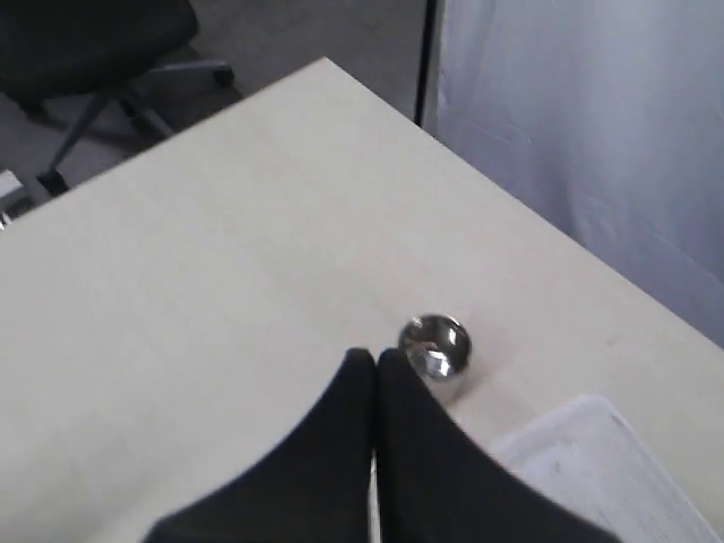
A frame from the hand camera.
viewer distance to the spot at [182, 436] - 52.2 centimeters
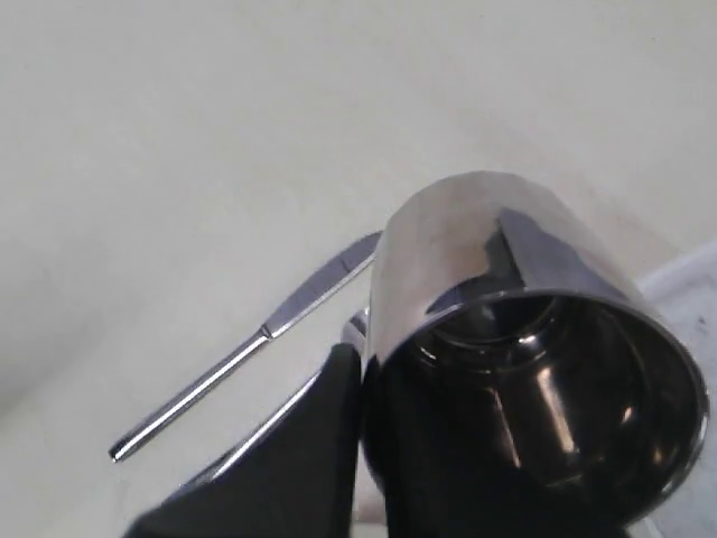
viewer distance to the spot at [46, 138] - 40.0 centimeters
